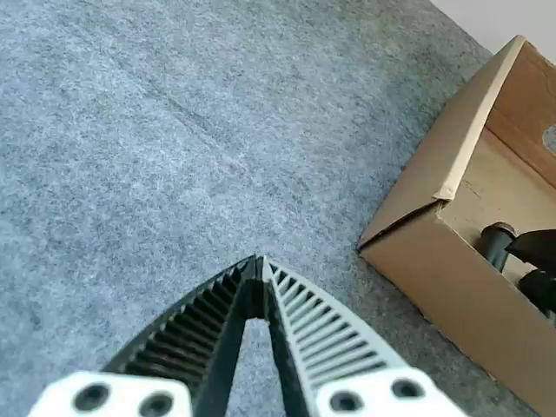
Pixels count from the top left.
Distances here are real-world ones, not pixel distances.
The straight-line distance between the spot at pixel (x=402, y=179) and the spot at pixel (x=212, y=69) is 123 mm.
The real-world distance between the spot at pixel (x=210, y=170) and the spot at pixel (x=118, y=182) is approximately 41 mm.
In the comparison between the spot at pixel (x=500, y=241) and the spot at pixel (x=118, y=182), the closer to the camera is the spot at pixel (x=118, y=182).
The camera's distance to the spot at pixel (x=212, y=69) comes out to 213 mm.
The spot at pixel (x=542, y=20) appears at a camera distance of 340 mm.
